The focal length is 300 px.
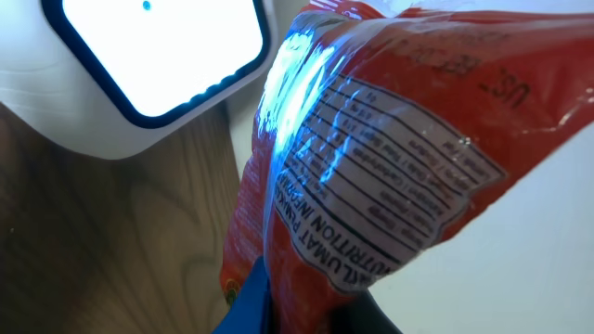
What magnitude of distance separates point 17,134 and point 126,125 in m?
0.073

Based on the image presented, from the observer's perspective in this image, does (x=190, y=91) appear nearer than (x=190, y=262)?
Yes

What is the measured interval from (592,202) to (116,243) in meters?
0.315

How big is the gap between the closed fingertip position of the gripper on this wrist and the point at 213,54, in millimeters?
113

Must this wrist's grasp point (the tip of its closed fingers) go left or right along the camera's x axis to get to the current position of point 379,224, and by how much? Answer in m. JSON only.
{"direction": "right", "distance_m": 0.017}

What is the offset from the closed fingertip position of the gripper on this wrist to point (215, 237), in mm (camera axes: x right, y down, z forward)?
(-90, 47, 252)

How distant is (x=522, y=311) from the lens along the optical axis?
0.228m

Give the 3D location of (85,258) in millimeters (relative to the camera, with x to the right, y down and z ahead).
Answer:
(-150, 67, 214)

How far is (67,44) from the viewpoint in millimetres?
108

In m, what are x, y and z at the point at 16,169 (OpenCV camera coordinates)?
(-0.151, 0.002, 0.162)

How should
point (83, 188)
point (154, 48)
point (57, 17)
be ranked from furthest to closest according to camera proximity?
point (83, 188) → point (154, 48) → point (57, 17)

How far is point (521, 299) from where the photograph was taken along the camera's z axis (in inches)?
8.78

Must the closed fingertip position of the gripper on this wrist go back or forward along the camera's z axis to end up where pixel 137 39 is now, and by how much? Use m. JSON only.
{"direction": "forward", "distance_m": 0.026}

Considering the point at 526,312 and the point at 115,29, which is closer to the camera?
the point at 115,29

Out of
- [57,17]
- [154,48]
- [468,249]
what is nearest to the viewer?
[57,17]

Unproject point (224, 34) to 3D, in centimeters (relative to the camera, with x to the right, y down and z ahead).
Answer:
(-3.5, -6.5, 14.8)

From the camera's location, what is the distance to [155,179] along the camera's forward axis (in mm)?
245

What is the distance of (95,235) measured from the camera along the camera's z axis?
0.215 metres

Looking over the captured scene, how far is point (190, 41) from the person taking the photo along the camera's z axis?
13.7 cm

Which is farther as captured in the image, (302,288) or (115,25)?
(115,25)

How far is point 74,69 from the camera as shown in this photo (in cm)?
11.2

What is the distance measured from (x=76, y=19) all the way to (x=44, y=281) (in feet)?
0.585

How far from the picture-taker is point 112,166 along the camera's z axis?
0.210m

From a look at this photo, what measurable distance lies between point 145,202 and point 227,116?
0.362 feet

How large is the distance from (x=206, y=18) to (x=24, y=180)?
13.8cm

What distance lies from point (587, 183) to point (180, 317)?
1.231 ft

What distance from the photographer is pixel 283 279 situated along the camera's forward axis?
67 mm
